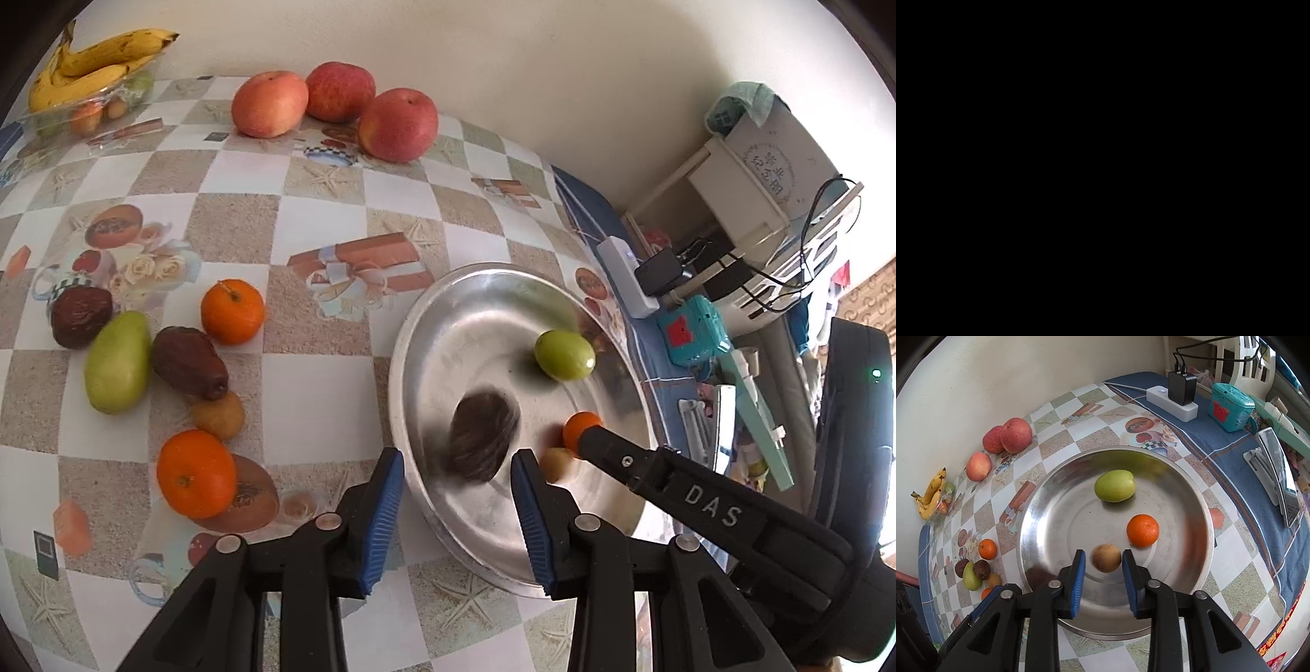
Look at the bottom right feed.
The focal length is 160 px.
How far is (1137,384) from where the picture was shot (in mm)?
314

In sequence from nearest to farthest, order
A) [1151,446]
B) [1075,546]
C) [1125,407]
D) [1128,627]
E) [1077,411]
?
[1128,627], [1075,546], [1151,446], [1125,407], [1077,411]

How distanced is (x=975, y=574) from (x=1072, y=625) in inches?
7.33

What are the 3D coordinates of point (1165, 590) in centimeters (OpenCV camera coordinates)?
(3.3, 3.9, 7.0)

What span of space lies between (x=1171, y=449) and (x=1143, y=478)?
2.89 inches

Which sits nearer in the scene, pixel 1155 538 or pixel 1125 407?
pixel 1155 538

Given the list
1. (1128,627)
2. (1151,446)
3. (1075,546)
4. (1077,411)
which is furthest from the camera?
(1077,411)

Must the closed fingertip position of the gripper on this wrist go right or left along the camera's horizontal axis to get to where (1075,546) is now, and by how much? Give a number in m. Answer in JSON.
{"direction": "left", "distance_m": 0.034}

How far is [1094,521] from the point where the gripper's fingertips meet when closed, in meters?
0.080

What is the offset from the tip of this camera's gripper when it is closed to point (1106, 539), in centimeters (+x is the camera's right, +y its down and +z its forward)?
(0.4, -0.5, 6.4)

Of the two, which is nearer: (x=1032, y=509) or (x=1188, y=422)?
(x=1032, y=509)

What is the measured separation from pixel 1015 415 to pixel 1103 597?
495mm

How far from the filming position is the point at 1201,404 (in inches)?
9.92

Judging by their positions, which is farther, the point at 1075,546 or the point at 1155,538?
the point at 1075,546

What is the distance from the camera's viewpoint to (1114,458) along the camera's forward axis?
0.673 feet

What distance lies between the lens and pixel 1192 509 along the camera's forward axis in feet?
0.526

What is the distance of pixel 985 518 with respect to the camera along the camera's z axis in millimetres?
251

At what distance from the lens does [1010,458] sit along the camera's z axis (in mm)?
301

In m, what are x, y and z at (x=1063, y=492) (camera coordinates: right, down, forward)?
(-0.055, -0.030, 0.220)

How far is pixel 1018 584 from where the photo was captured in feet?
0.638

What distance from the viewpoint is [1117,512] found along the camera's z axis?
0.663ft

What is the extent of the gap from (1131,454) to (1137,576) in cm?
16.0

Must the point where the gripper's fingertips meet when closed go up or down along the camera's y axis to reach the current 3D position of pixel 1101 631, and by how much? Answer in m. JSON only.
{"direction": "down", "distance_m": 0.082}

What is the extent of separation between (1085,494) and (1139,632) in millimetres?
182

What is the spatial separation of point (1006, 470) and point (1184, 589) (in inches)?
14.28

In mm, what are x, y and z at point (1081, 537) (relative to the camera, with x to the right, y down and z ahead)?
(-27, 29, 201)

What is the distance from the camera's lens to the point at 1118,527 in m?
0.195
